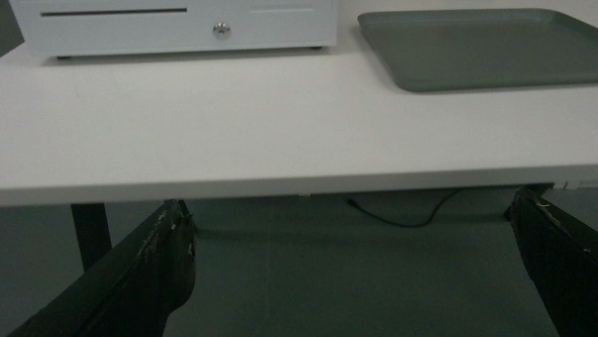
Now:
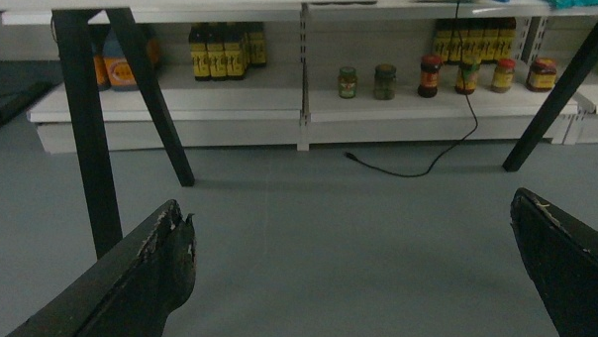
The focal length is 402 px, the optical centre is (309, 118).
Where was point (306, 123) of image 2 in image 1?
hidden
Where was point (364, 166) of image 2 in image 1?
[366, 214]
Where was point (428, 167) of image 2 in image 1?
[429, 215]
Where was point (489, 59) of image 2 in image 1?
hidden
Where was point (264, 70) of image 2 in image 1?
hidden
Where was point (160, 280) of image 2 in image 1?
on the gripper
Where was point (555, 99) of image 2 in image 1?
hidden
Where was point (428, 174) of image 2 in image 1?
[429, 225]
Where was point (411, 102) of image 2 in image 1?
hidden
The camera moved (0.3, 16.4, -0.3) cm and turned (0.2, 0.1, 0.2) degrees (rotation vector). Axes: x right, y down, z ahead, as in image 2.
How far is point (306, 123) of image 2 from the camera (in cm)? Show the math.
Match in image 1: hidden, so can't triangulate
Estimated depth: about 133.2 cm
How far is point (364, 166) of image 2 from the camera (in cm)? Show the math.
Match in image 1: (366, 214)
Lens distortion: small
Corrected for the turn = (366, 214) rotated by (-0.2, -0.1, -0.2) degrees = (366, 215)
Disparity in y = 215 - 166 = 49 px
Pixels from centre = 215 - 118 = 97 px
Depth = (focal length * move down - pixels from centre * move ahead) / disparity = (402 * 16.4 - 97 * (-0.3)) / 49 = (6592.8 - (-29.1)) / 49 = 6621.9 / 49 = 135.1 cm
